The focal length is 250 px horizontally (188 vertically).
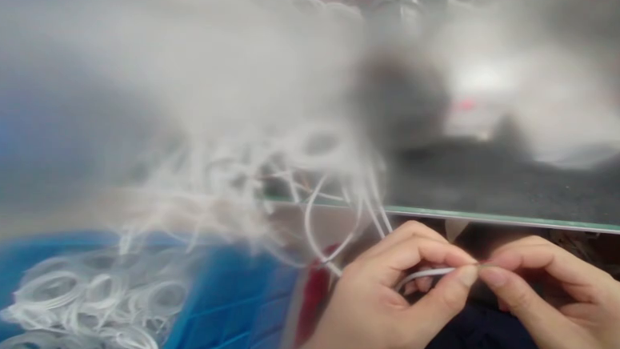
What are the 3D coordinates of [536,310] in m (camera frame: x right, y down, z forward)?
(0.127, 0.110, 0.116)

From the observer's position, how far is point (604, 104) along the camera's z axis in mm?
229

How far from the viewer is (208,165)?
0.389m

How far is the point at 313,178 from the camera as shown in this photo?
0.329m

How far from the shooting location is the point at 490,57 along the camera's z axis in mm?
342

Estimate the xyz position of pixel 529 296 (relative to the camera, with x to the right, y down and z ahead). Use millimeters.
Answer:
(127, 102, 122)

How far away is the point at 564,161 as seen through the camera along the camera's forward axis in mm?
227

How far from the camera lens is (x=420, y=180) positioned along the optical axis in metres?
0.287

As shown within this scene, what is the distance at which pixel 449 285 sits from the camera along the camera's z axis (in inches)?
5.65

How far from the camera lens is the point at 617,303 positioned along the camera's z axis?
90 mm

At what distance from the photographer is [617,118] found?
8.49 inches
